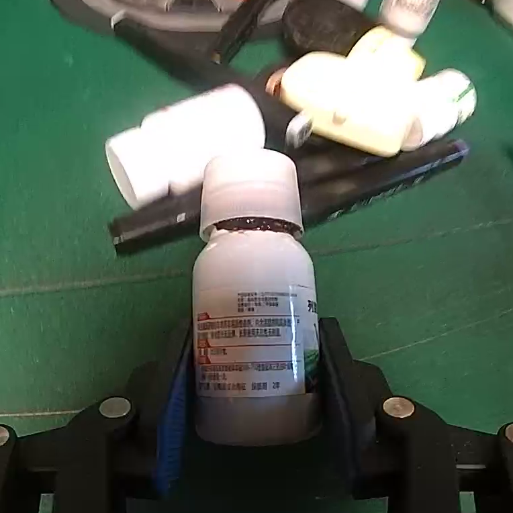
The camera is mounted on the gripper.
- Please work out how wide the white pill bottle near (254, 285) is.
- 3.2cm.
- How far away does the white pill bottle near (254, 285) sit from the point where this was shot?
- 9.9cm.
